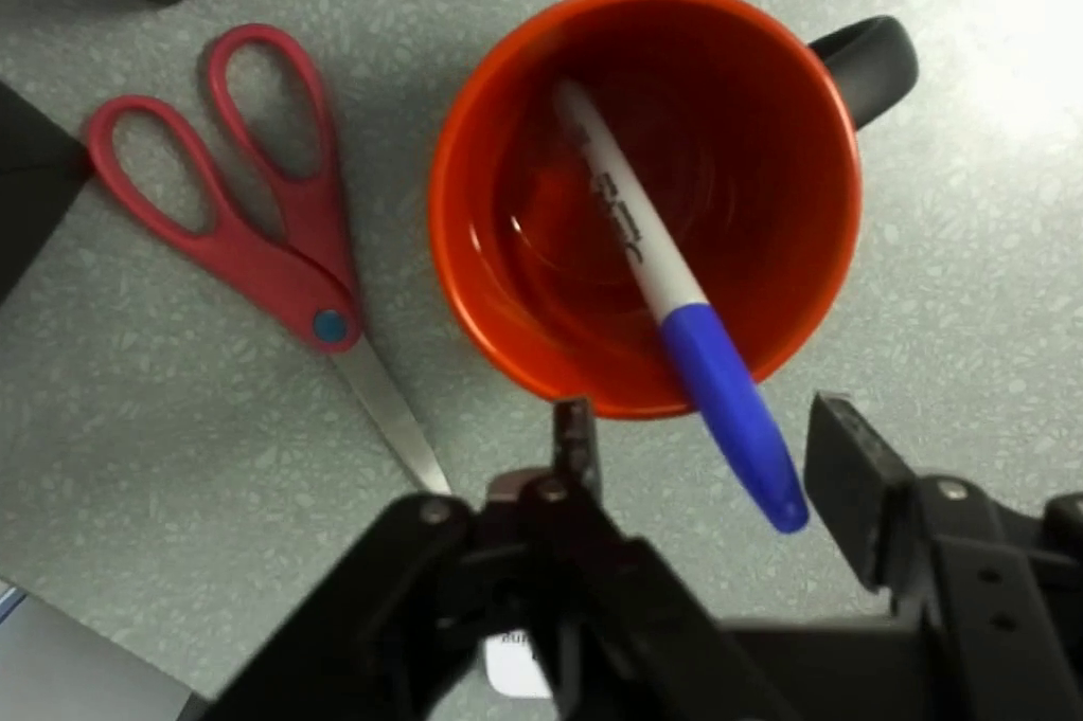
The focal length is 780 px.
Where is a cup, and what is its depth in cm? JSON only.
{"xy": [734, 105], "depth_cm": 18.6}
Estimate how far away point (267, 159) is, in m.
0.22
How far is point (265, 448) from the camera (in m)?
0.25
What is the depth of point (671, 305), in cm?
15.3
